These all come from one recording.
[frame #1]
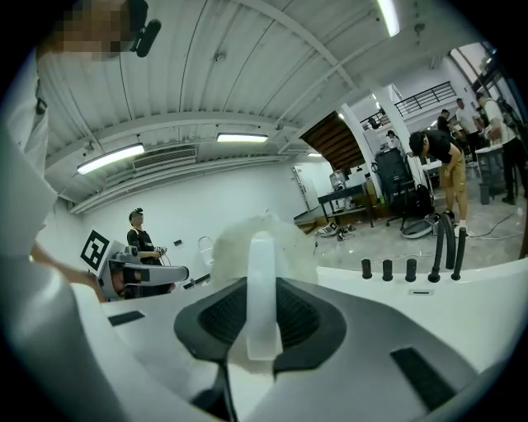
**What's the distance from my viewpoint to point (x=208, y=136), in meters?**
~2.13 meters

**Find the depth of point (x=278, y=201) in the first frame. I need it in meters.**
~3.99 meters

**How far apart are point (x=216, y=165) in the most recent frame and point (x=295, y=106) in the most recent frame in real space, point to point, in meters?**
~2.18 meters

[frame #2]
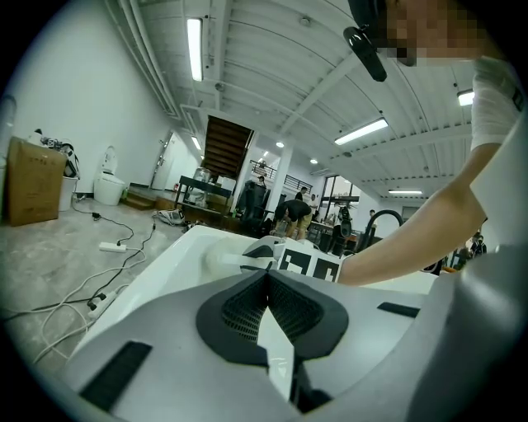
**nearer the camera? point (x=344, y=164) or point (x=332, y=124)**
point (x=332, y=124)

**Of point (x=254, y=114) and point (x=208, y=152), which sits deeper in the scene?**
point (x=208, y=152)

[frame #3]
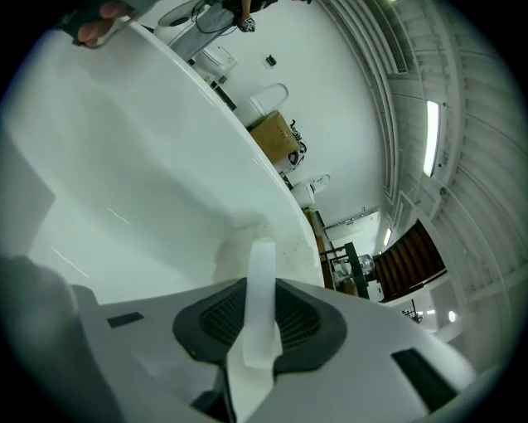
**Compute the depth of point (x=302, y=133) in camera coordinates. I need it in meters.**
~2.05 meters

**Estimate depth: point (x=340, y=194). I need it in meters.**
~2.95 meters

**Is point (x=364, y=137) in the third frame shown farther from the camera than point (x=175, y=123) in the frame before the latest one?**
no

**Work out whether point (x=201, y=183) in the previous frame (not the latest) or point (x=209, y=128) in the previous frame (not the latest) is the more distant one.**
point (x=209, y=128) in the previous frame (not the latest)

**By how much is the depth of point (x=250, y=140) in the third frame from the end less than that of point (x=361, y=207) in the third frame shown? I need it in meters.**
0.83 meters

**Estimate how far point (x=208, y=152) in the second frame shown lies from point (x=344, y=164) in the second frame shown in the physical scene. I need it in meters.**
~4.43 meters

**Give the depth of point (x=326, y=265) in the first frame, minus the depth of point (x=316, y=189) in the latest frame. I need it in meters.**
-1.28 meters

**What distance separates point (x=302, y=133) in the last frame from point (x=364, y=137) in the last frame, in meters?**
~1.29 meters

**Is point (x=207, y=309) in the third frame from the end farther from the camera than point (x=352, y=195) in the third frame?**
no

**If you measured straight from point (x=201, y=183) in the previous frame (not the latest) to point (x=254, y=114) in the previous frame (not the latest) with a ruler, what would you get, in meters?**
~2.10 meters

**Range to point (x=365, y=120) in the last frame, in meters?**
~1.67 meters

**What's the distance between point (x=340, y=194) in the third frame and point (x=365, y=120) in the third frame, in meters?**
~1.81 meters

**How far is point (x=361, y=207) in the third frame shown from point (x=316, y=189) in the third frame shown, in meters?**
~1.68 meters

